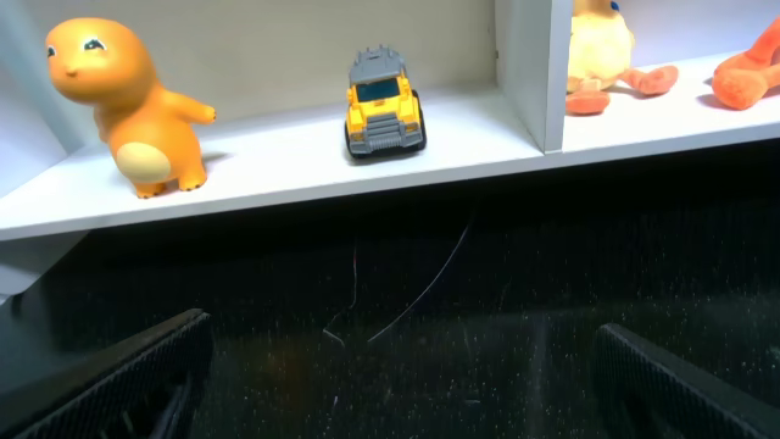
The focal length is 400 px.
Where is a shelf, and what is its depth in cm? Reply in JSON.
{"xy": [518, 73], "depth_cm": 32.9}
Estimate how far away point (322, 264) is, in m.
0.372
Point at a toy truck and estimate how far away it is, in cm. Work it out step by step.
Pixel: (384, 103)
Edges: (348, 104), (417, 95)
Span in pixels = sqrt((417 - 348)^2 + (104 - 95)^2) = 70 px
Real span: about 5.5 cm
Distance from the camera = focal length * real span / span in pixels = 400 * 5.5 / 70 = 31.4 cm
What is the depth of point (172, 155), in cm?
31.9
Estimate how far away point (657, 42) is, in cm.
37.6
